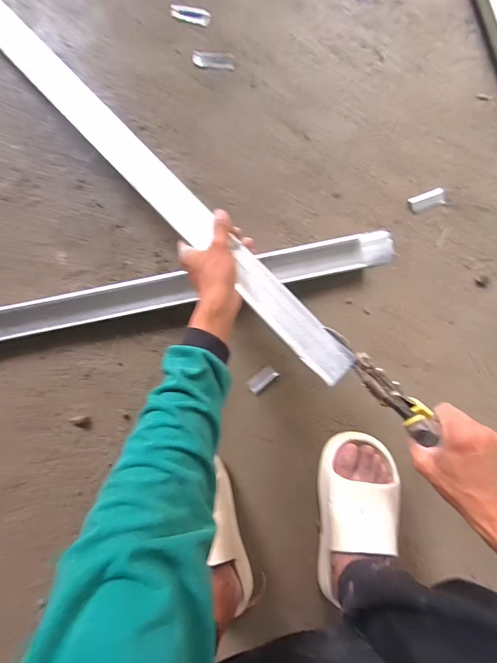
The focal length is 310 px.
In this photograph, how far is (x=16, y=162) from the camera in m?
0.464

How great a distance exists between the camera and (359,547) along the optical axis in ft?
1.404

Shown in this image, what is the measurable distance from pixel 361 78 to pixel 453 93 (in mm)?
140

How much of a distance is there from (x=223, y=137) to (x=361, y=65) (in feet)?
0.758

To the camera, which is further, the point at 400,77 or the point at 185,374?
the point at 400,77

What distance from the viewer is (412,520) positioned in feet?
1.674

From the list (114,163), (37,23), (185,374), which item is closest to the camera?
(185,374)

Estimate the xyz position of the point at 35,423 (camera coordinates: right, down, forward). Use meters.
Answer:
(-0.330, 0.142, 0.486)

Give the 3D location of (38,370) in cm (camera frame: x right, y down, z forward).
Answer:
(-32.3, 6.0, 48.4)

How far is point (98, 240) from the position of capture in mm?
477

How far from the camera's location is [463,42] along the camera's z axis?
0.465 metres

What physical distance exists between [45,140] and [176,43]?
0.241 meters

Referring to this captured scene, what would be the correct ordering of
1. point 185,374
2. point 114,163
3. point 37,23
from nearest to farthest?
point 185,374, point 114,163, point 37,23

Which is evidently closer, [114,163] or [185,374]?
[185,374]

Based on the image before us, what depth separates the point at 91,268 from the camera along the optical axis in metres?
0.478

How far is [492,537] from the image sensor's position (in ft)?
0.985

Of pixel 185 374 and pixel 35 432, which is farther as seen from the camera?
pixel 35 432

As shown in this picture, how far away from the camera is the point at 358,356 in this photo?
37.2 cm

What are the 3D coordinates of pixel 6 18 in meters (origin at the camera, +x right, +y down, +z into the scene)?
(-0.325, -0.422, 0.424)

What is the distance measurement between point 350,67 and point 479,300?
0.401m

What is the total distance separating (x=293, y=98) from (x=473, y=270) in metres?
0.376

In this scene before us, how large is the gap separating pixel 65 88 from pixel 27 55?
7.0 centimetres

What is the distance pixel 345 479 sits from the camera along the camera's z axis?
447 mm
